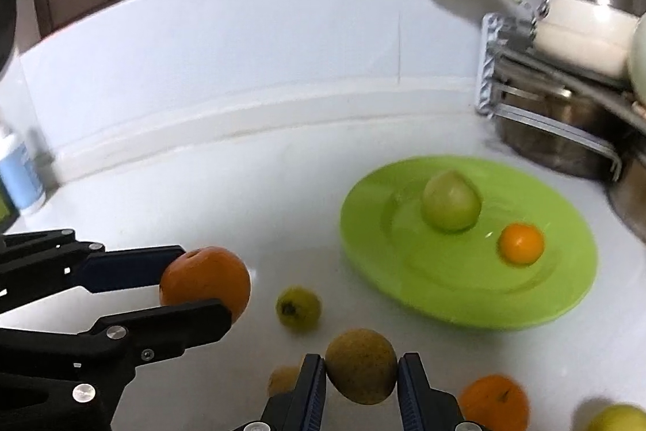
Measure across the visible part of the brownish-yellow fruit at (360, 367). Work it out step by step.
Actual span ≈ 2.7 cm
Edge pixels: (360, 328), (360, 404)
Span in pixels = 404 − 328 = 76 px
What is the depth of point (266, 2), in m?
0.355
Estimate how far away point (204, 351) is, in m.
0.217
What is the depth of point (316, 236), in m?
0.299
